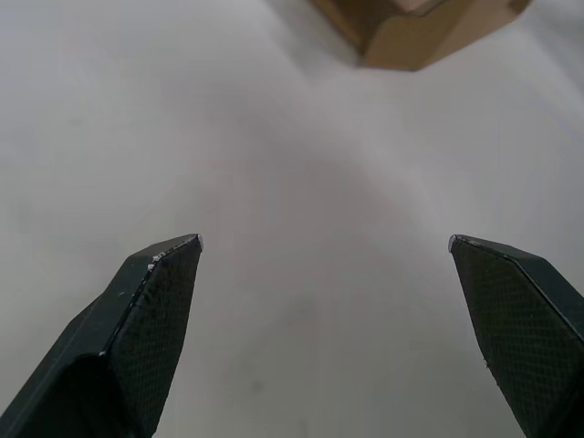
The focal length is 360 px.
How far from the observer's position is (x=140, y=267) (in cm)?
6.9

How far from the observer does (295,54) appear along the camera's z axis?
0.198m

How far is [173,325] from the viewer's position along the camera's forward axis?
3.12 inches

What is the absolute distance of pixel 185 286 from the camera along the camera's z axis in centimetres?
8.8

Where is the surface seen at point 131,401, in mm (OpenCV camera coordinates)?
(-27, 31, 61)

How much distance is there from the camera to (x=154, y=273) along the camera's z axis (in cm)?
7.0

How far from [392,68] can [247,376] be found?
0.187 metres

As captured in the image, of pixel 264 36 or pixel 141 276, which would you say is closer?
pixel 141 276

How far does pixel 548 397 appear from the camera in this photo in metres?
0.061

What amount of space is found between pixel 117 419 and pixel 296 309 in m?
0.077

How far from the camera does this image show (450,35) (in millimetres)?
202

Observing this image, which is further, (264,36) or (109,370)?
(264,36)

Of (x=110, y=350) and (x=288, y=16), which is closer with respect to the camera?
(x=110, y=350)

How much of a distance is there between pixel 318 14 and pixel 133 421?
0.754 feet

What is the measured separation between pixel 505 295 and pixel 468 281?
17 mm

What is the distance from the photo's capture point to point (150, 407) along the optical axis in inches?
2.65

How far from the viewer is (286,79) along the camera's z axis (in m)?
0.188

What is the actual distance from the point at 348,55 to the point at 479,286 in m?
0.172

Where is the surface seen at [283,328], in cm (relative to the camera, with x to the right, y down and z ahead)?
(-0.3, 3.8, 12.5)

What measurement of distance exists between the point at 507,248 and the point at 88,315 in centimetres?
8.7

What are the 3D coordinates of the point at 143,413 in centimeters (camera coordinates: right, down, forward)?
(-2.7, 3.6, 6.5)
